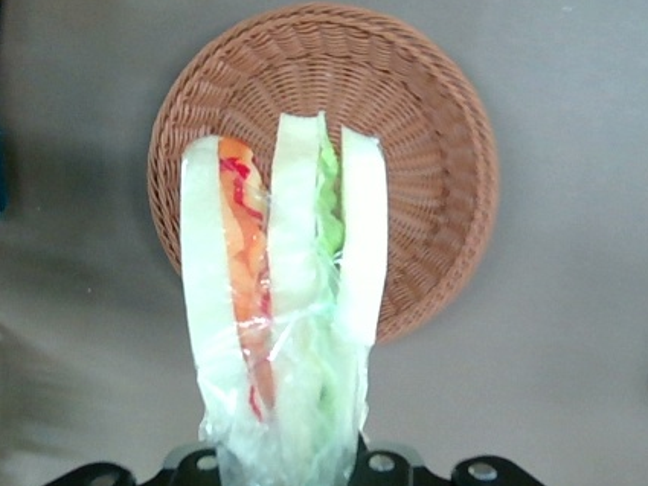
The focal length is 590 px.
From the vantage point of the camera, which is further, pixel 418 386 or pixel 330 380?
pixel 418 386

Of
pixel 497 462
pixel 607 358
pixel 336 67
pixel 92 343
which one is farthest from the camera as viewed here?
pixel 92 343

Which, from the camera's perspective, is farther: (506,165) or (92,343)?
(92,343)

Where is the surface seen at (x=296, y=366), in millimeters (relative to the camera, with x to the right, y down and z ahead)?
(-6, 25, 123)

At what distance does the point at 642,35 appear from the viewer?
49.0 cm

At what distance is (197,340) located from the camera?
12.8 centimetres

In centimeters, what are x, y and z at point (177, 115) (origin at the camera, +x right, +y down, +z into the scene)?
(-12.2, -10.8, 49.7)

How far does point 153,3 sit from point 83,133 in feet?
0.449

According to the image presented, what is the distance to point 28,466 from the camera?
0.658 m

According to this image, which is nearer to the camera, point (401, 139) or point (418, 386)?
point (401, 139)

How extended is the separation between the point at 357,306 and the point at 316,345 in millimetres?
13

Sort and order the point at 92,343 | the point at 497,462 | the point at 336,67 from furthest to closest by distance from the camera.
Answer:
the point at 92,343, the point at 336,67, the point at 497,462

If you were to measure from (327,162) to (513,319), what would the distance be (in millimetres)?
456

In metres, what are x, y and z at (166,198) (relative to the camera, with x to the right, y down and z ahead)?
(-0.135, -0.038, 0.513)

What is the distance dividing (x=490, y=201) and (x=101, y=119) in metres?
0.360

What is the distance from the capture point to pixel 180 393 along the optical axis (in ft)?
2.030

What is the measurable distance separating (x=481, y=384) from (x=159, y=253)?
34.2 cm

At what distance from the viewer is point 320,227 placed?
0.140 m

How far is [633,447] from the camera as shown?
0.588m

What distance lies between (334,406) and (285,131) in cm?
7.6

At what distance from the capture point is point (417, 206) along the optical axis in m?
0.535

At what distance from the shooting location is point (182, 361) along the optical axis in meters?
0.609

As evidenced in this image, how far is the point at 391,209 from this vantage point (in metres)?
0.537
